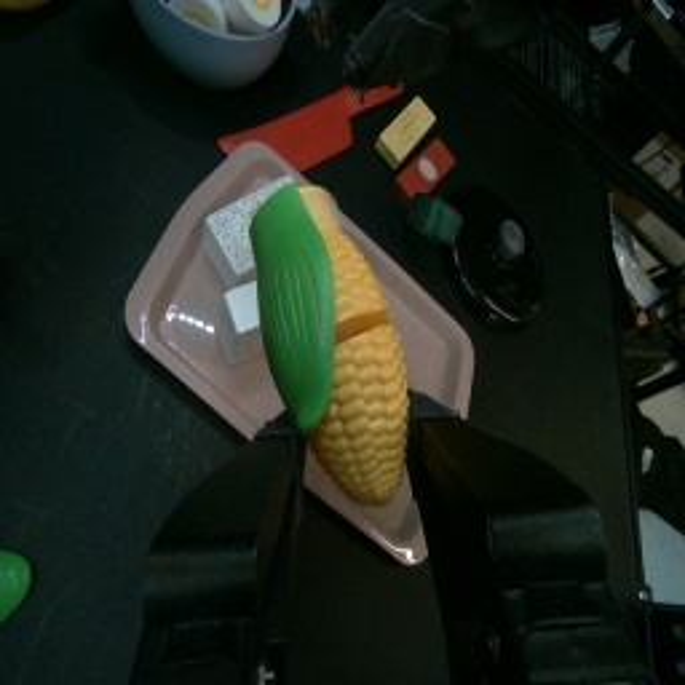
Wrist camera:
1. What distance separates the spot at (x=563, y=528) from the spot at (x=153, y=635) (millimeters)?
Around 71 mm.
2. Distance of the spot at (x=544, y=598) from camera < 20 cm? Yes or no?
yes
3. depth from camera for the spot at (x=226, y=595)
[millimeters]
Somewhere near 70 mm.
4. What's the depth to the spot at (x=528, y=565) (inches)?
Somewhere near 2.8 in.
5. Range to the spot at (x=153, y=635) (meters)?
About 0.069 m from the camera.
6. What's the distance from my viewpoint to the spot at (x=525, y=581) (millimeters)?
72 mm from the camera.
